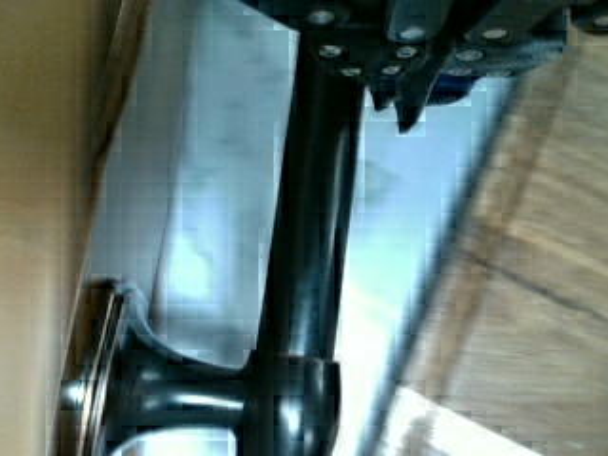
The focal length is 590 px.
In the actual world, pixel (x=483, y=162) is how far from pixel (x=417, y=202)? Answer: Approximately 32 millimetres
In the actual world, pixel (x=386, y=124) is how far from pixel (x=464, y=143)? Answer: Approximately 33 millimetres
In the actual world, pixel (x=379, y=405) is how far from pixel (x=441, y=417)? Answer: Approximately 23 millimetres
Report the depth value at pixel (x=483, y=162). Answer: Approximately 246 millimetres
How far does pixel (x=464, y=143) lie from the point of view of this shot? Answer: Approximately 249 millimetres
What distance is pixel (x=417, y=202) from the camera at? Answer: Approximately 244 millimetres
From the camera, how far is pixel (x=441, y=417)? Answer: Approximately 223 millimetres
